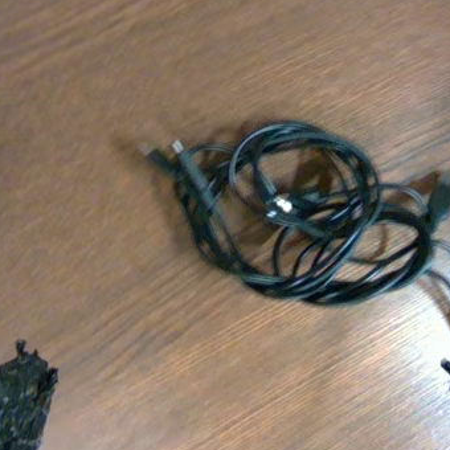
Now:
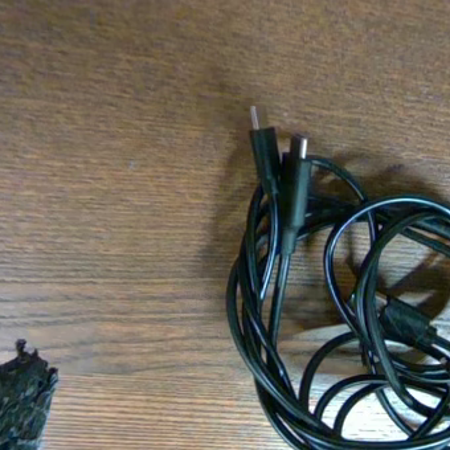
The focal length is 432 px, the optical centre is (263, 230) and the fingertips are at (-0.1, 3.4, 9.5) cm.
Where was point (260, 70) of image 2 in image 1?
[135, 127]
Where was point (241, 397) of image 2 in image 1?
[255, 307]
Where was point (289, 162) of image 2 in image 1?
[176, 161]
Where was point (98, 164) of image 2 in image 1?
[87, 232]
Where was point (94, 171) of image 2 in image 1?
[87, 237]
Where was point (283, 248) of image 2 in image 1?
[209, 206]
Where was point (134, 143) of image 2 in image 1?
[98, 208]
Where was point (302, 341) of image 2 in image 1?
[265, 252]
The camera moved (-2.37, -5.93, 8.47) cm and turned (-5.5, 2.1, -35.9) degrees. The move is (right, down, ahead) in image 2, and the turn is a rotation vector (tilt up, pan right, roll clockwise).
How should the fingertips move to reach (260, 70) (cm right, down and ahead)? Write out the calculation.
In image 1: (135, 127)
Lens distortion: small
Corrected for the turn = (135, 127) rotated by (5.5, -2.1, 35.9) degrees = (216, 20)
Disparity in y = 20 - 70 = -50 px
Pixels from centre = 20 - 230 = -210 px
Depth = (focal length · move down - pixels from centre · move ahead) / disparity = (432 · (-5.93) - (-210) · 8.47) / (-50) = (-2561.76 - (-1778.7)) / (-50) = -783.06 / (-50) = 15.7 cm
Right of the camera = (x - centre x) · depth / focal length = (260 - 263) · 15.7 / 432 = -0.1 cm
Down from the camera = (y - centre y) · depth / focal length = (70 - 230) · 15.7 / 432 = -5.8 cm
From the fingertips = (right, down, depth) - fingertips = (-0.1, -5.8, 15.7) - (-0.1, 3.4, 9.5) = (0.0, -9.2, 6.2) cm
Is that point where the fingertips would close? no
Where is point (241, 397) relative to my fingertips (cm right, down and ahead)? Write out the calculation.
In image 1: (255, 307)
Lens distortion: small
Corrected for the turn = (255, 307) rotated by (5.5, -2.1, 35.9) degrees = (210, 244)
Disparity in y = 244 - 397 = -153 px
Pixels from centre = 244 - 230 = 14 px
Depth = (focal length · move down - pixels from centre · move ahead) / disparity = (432 · (-5.93) - 14 · 8.47) / (-153) = (-2561.76 - 118.58) / (-153) = -2680.34 / (-153) = 17.5 cm
Right of the camera = (x - centre x) · depth / focal length = (241 - 263) · 17.5 / 432 = -0.9 cm
Down from the camera = (y - centre y) · depth / focal length = (397 - 230) · 17.5 / 432 = 6.8 cm
From the fingertips = (right, down, depth) - fingertips = (-0.9, 6.8, 17.5) - (-0.1, 3.4, 9.5) = (-0.8, 3.4, 8.0) cm
Is that point where the fingertips would close? no
